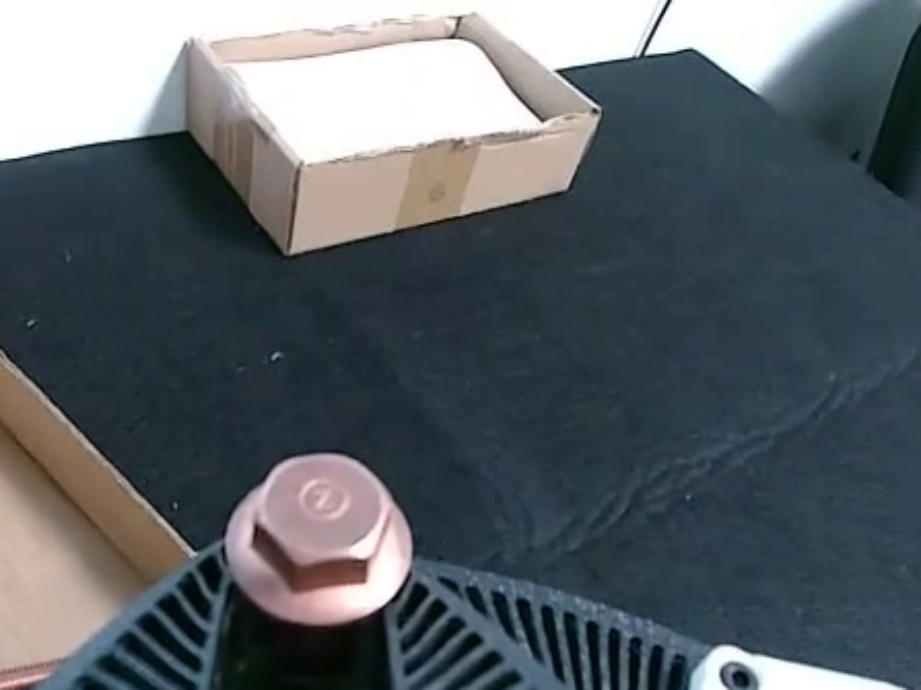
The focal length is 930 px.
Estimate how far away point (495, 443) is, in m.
0.361
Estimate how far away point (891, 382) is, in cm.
43.7
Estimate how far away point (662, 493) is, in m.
0.359
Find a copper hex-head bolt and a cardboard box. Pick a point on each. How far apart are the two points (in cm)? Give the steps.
Copper hex-head bolt: pixel (318, 540), depth ≈ 10.4 cm
Cardboard box: pixel (326, 202), depth ≈ 41.1 cm
Difference in the image plane ≈ 11.4 cm
Depth difference = 41.1 - 10.4 = 30.7 cm
Distance = √(difference in the image plane² + depth difference²) = √(11.4² + 30.7²) = 32.7 cm
